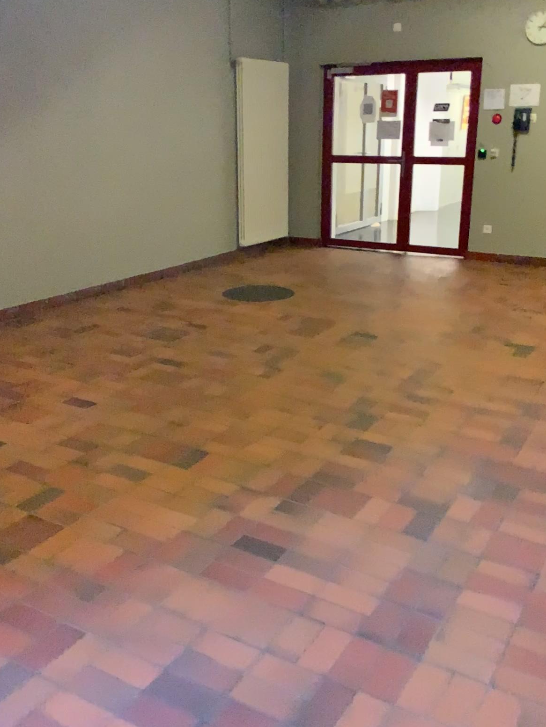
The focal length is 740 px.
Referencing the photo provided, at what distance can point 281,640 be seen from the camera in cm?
228

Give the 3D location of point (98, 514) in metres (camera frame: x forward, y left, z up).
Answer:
(2.99, 0.69, -0.60)

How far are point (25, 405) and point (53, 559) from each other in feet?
5.23

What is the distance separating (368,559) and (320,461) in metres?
0.81

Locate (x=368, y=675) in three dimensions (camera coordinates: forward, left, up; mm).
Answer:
(2145, -271, -882)

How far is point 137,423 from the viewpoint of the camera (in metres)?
3.87

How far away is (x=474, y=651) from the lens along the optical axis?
2.24 m

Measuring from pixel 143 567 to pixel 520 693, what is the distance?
1277mm

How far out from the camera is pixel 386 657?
2212 mm

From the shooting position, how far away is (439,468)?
3.39 meters

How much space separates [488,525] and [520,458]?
671 millimetres

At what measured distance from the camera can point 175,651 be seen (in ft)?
7.34

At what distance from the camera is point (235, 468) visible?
11.1 feet

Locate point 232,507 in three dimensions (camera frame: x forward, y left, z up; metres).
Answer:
(3.05, 0.17, -0.58)

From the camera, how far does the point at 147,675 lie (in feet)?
7.03

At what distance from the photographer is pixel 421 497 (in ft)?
10.3
